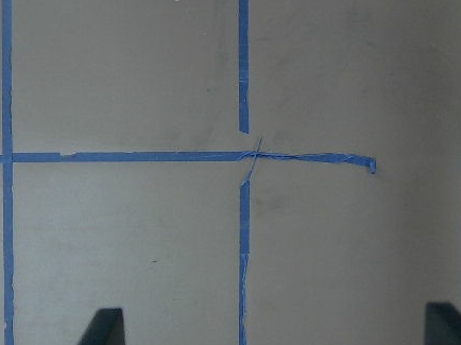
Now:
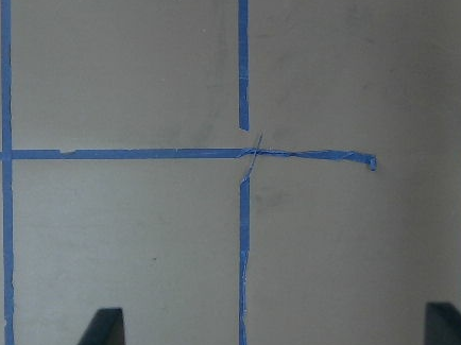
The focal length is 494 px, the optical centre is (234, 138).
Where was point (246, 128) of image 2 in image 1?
[247, 131]
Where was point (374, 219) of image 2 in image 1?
[374, 221]
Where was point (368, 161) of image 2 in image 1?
[367, 164]
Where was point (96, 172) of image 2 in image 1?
[96, 175]
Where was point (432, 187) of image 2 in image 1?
[432, 190]
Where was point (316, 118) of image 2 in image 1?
[316, 121]
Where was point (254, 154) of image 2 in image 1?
[254, 157]
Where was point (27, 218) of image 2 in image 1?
[27, 220]
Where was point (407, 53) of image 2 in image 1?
[407, 56]
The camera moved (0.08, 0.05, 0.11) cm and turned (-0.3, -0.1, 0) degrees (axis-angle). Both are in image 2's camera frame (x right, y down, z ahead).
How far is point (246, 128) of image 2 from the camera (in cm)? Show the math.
In image 1: (247, 131)
Lens distortion: small
Without the rotation = (247, 131) rotated by (0.3, 0.1, 0) degrees = (248, 128)
Parallax in x = 248 - 246 = 2 px, too small to triangulate
Depth ~ 51.2 cm
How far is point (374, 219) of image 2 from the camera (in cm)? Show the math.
In image 1: (374, 221)
Lens distortion: small
Without the rotation = (374, 221) rotated by (0.3, 0.1, 0) degrees = (375, 218)
Parallax in x = 375 - 374 = 1 px, too small to triangulate
Depth ~ 51.5 cm
